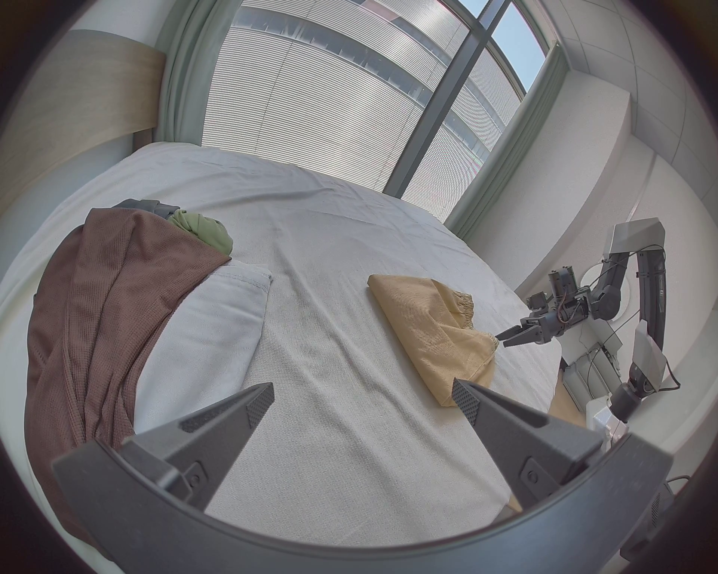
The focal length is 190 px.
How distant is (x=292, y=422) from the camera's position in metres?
0.166

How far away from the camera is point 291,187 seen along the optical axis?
624 mm

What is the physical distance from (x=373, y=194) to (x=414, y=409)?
3.738 ft

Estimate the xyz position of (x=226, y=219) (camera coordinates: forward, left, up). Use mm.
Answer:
(346, 279, 145)

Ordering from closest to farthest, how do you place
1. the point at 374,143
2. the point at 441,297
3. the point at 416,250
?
the point at 441,297 < the point at 416,250 < the point at 374,143

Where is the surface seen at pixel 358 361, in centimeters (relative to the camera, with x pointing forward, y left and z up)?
(25.4, 0.1, -10.1)

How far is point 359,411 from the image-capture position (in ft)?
0.670

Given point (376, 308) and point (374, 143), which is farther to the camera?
point (374, 143)

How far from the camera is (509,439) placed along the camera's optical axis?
0.045 meters

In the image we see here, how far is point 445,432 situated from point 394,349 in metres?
0.146

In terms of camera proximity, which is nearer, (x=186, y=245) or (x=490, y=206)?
(x=186, y=245)

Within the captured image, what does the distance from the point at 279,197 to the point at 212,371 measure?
0.514 m

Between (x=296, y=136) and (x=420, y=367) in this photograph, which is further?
(x=296, y=136)

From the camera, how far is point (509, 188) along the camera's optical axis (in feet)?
5.139

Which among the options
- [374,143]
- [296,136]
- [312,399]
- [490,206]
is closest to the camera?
[312,399]

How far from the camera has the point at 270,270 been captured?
1.003 feet

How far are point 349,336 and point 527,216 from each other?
217.2 centimetres

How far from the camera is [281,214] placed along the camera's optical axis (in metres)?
0.449

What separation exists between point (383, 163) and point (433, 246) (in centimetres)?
91.7

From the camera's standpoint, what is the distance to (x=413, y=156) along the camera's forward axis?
4.077ft

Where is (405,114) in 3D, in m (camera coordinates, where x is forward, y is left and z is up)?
(1.061, -0.325, 1.227)

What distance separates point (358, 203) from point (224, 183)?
1.726 ft

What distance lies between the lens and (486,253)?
1818 mm
